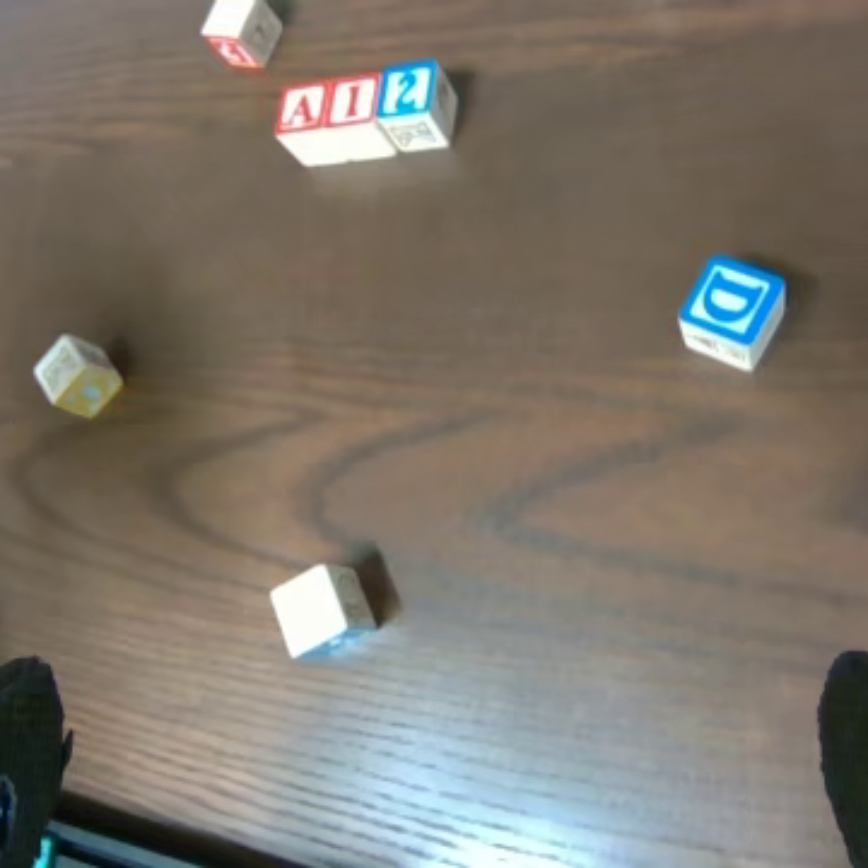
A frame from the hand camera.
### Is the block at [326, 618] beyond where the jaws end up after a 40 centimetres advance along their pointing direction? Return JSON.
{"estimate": false}

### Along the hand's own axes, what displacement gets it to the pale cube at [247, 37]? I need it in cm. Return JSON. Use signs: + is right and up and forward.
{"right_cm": -10.8, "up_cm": 9.1, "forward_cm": 42.7}

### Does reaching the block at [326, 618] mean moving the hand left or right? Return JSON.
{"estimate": "left"}

